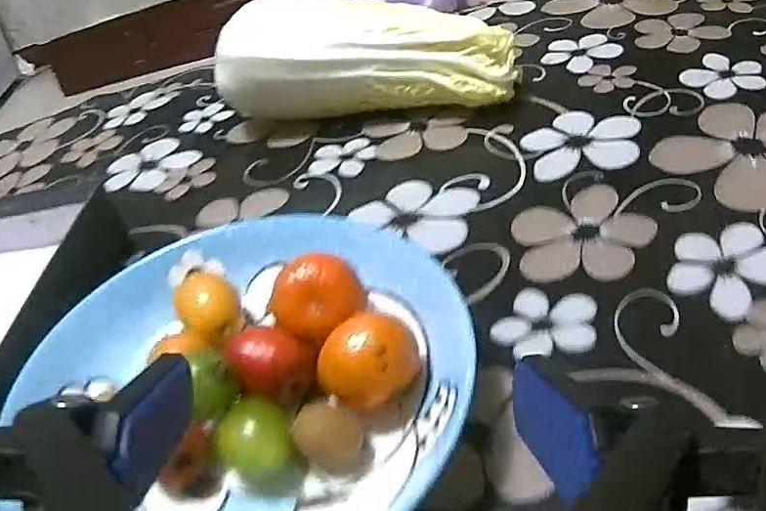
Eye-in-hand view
If a robot cleared objects in order of distance from the camera, nearest first, would the pale napa cabbage be cleared before the orange @ column 370, row 360?
(A) yes
(B) no
(B) no
Does the orange @ column 370, row 360 fail to be nearer the camera than the pale napa cabbage?
(A) yes
(B) no
(B) no
If both were equally far from the lens, would the orange @ column 370, row 360 block less of the view behind it than the pale napa cabbage?
(A) yes
(B) no
(A) yes
Should a claim that the orange @ column 370, row 360 takes up more space than the pale napa cabbage be corrected?
(A) yes
(B) no
(A) yes
Scanning this photo from top to bottom, which do you reach first, the orange @ column 370, row 360 or the pale napa cabbage?
(A) the orange
(B) the pale napa cabbage
(B) the pale napa cabbage
